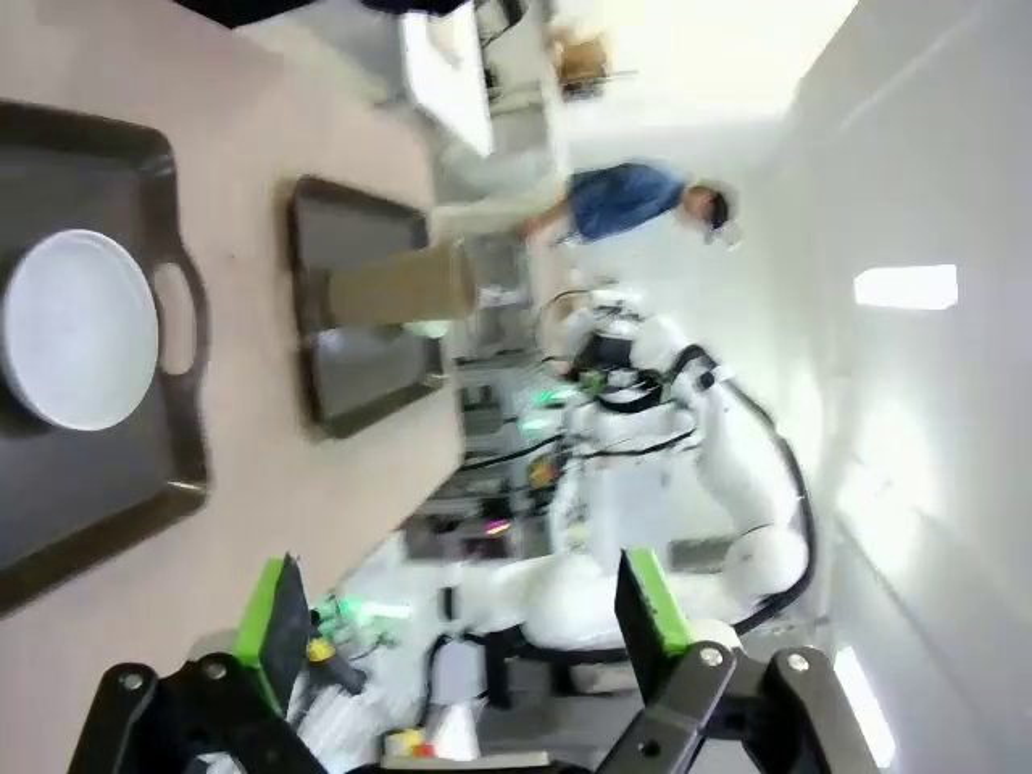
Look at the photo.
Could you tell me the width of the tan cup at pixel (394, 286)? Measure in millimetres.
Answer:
roughly 77 millimetres
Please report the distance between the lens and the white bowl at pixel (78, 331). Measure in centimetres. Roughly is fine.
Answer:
I'd say 29 centimetres.
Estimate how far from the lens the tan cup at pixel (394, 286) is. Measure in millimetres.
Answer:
About 598 millimetres from the camera.
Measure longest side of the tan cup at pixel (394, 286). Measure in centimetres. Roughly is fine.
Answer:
Somewhere around 17 centimetres.
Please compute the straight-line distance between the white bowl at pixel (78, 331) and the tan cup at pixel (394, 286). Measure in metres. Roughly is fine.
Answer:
About 0.35 metres, straight-line.
